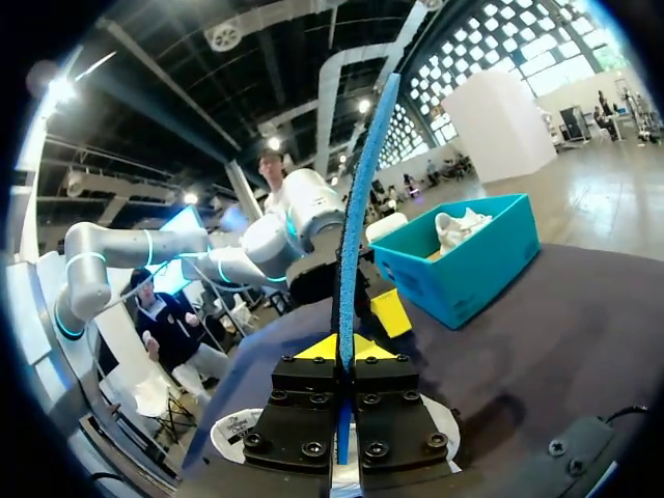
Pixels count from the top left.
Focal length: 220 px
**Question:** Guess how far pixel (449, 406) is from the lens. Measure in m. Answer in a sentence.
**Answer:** Pixel (449, 406) sits about 0.21 meters away.

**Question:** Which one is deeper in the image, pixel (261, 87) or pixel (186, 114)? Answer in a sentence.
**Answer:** It would be pixel (261, 87).

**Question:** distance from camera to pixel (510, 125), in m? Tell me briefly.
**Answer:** Roughly 3.22 meters from the viewpoint.

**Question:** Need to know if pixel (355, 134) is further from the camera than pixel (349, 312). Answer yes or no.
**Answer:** Yes.

